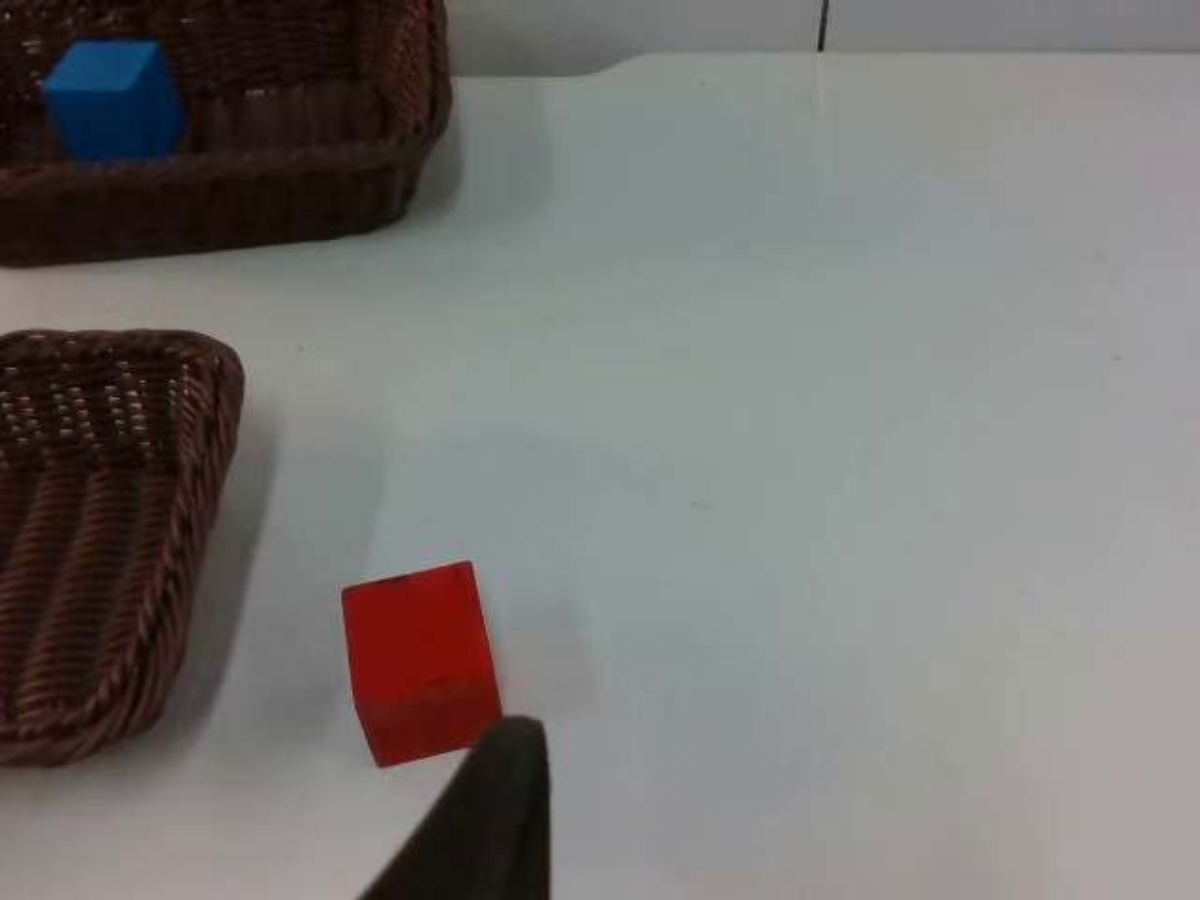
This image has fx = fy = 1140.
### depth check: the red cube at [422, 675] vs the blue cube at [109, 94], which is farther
the blue cube

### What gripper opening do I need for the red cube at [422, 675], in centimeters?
5 cm

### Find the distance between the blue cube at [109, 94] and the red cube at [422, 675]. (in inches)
16 in

